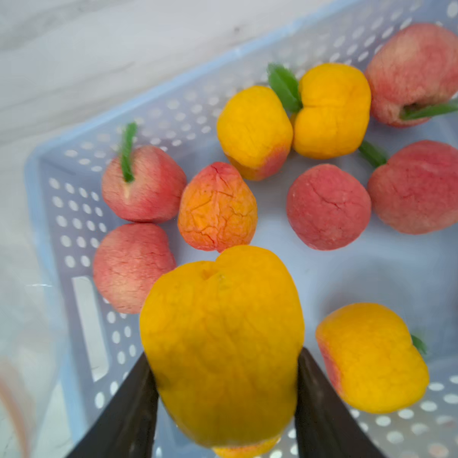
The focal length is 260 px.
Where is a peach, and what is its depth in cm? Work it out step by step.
Pixel: (329, 204)
Opposite edges: (297, 178), (356, 237)
Apparent span = sqrt((356 - 297)^2 + (237 - 178)^2) = 83 px
Actual span ≈ 5.4 cm
Depth = focal length * actual span / apparent span = 260 * 5.4 / 83 = 16.9 cm
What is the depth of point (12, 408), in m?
0.24
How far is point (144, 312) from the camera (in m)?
0.08
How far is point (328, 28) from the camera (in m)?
0.17
